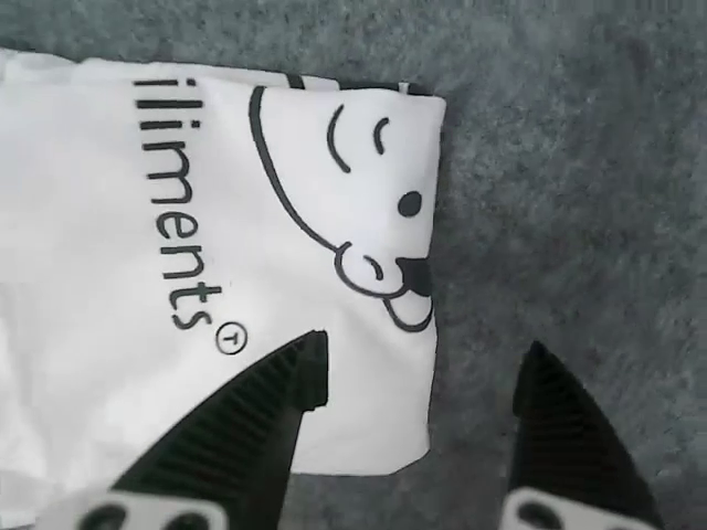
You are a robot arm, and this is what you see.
Input: what depth is the spot at 624,51 at
Measure in millimeters. Leave out the unit.
Output: 188
Input: Can you tell how far the spot at 178,158 is from the camera? Measure in millimeters. Leave out the unit.
Output: 170
Input: what is distance of the spot at 390,140 to the camera
Measure in millimeters. Leave out the unit.
Output: 175
Input: What's the 3D distance the spot at 624,51 to the spot at 283,85? Measure in millimeters. Leave out the unit.
Output: 128
Input: Does the gap between the lens and the spot at 283,85 exceed 100mm?
Output: yes
Input: is the spot at 549,150 further away than 350mm from cam
Output: no
Input: What's the z-distance of the spot at 595,208 from the camera? Measure in millimeters. Leave out the unit.
Output: 201
Input: How far is the spot at 584,188 from me, looking through this camera? Measure in millimeters. Leave out the unit.
Output: 198
